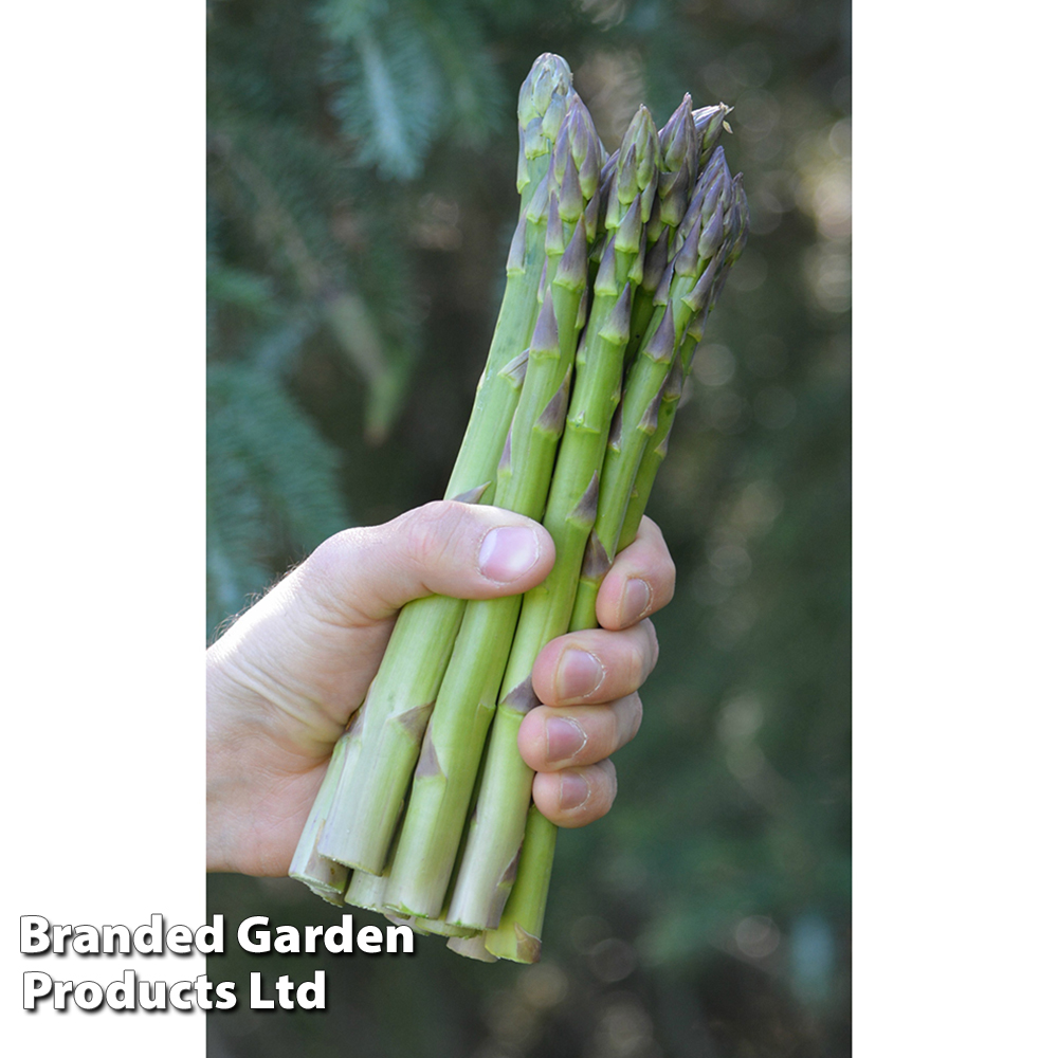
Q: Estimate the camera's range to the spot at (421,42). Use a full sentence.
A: From the viewpoint of this photo, the spot at (421,42) is 0.393m away.
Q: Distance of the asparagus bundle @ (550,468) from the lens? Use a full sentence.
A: The z-distance from the camera to the asparagus bundle @ (550,468) is 0.348m.
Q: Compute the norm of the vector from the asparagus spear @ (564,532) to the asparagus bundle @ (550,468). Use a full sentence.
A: The distance separating the asparagus spear @ (564,532) and the asparagus bundle @ (550,468) is roughly 0.017m.
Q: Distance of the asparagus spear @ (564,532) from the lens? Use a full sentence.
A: Relative to the camera, the asparagus spear @ (564,532) sits at a depth of 0.347m.
